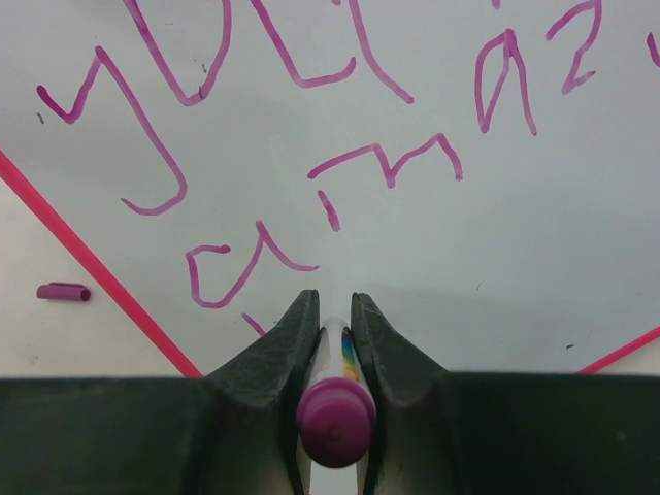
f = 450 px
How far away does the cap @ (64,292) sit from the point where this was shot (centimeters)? About 36.0 centimeters.
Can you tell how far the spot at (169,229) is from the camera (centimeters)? About 17.2 centimeters.
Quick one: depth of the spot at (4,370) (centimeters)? About 35.8 centimeters.
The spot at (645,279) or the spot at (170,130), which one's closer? The spot at (170,130).
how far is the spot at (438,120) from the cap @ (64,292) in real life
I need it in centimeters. About 32.7 centimeters.
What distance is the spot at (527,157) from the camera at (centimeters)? About 18.3 centimeters.
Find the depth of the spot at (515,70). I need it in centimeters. About 16.8 centimeters.
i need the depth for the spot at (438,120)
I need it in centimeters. About 17.1 centimeters.
